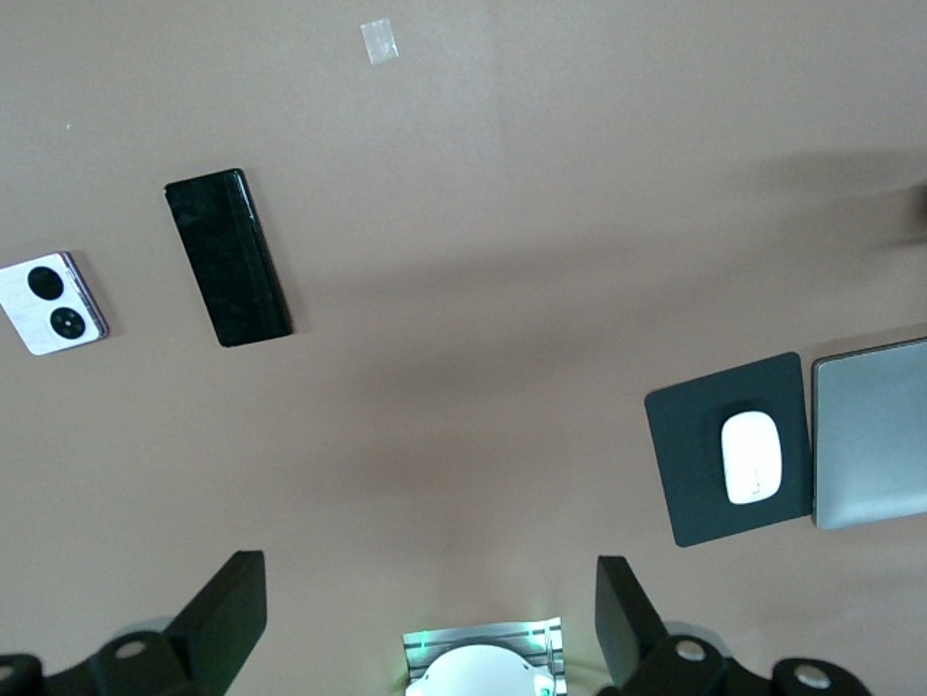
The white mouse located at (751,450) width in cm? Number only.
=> 6.1
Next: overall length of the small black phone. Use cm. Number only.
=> 15.6
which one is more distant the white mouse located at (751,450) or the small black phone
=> white mouse
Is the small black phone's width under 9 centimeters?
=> yep
